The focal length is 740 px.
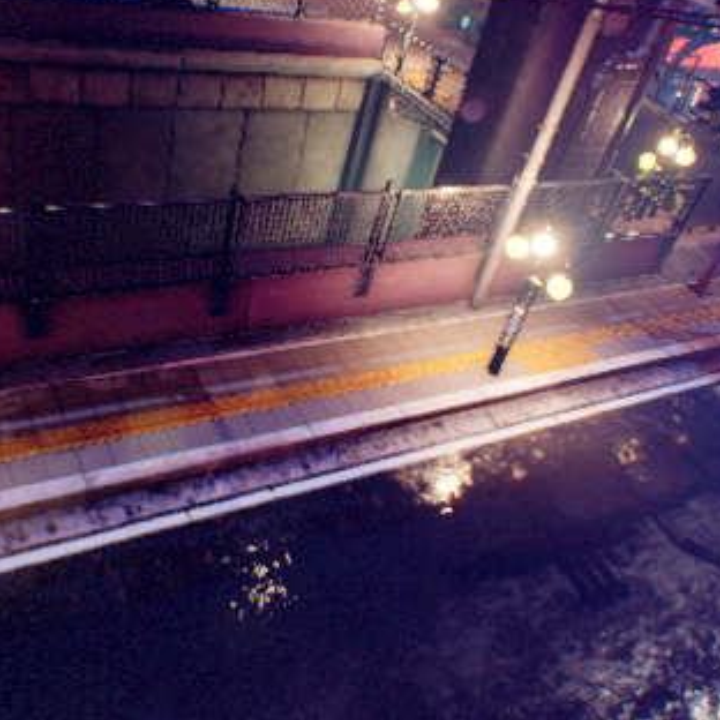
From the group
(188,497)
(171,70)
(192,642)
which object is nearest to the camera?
(192,642)

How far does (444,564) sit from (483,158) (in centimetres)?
758

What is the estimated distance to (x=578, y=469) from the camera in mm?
10235

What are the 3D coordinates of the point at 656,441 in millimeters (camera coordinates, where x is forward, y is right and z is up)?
(11162, 4354, -1207)

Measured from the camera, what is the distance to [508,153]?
1297 centimetres

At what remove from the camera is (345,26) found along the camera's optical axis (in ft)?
66.0

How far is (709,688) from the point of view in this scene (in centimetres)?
802

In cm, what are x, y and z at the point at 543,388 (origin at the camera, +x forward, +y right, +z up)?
(1130, 274, -43)

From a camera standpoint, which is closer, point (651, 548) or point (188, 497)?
point (188, 497)

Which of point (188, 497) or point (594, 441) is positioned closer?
point (188, 497)

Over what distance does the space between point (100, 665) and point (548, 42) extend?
10.8 m

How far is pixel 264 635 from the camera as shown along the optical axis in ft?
23.5

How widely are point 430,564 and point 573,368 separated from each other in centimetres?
478

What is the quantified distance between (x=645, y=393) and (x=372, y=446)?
5.11m

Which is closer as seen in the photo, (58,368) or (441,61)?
(58,368)

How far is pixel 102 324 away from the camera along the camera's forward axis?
904 centimetres

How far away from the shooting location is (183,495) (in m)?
8.19

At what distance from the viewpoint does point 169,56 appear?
17782 mm

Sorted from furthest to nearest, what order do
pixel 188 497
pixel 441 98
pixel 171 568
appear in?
pixel 441 98 → pixel 188 497 → pixel 171 568

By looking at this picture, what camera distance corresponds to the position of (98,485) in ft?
25.4

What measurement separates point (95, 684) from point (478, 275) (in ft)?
26.9

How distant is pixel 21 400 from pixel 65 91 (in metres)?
11.6

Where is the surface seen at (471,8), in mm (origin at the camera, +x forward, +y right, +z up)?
(26150, 3883, 12422)
